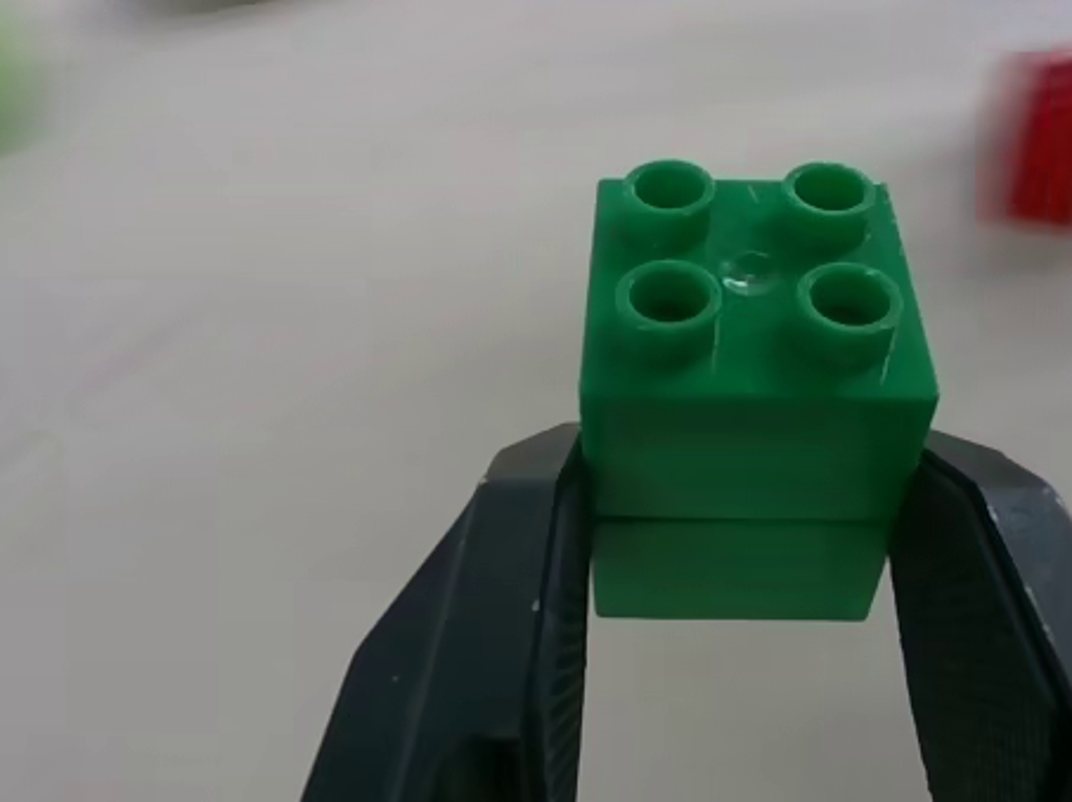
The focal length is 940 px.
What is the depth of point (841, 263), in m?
0.09
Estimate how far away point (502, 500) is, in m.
0.08
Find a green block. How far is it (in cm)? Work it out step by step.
Position in the image: (758, 374)
Edges: (586, 337), (927, 346)
Size in pixels = sqrt((927 - 586)**2 + (346 - 337)**2) = 341 px
Real size ~ 3.2 cm
Distance from the camera = focal length * real size / size in pixels = 940 * 3.2 / 341 = 8.8 cm
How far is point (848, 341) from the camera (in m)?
0.08
